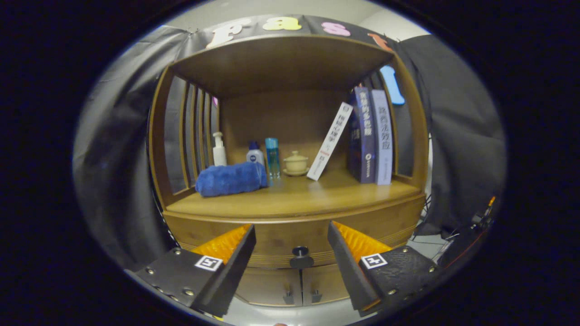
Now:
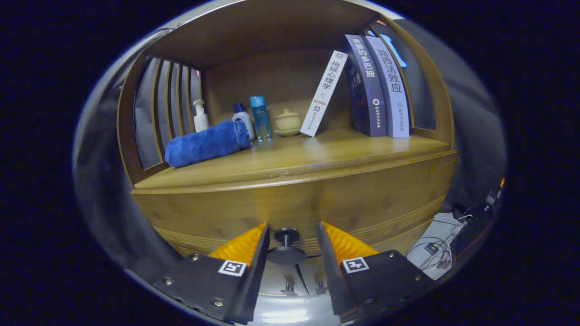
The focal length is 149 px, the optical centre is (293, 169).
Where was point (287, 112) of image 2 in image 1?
[295, 156]
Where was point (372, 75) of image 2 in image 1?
[369, 132]
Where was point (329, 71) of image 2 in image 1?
[335, 124]
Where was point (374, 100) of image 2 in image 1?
[367, 155]
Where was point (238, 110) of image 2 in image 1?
[253, 147]
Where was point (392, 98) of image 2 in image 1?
[381, 154]
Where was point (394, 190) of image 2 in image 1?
[371, 225]
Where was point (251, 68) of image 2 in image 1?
[267, 106]
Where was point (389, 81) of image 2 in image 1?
[381, 139]
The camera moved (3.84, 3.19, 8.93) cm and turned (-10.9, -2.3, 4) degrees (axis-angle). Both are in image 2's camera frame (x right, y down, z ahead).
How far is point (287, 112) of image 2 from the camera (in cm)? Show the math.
In image 1: (295, 156)
Lens distortion: too large to triangulate
Depth ~ 37.1 cm
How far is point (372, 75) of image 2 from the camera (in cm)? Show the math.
In image 1: (369, 132)
Lens distortion: too large to triangulate
Depth ~ 19.0 cm
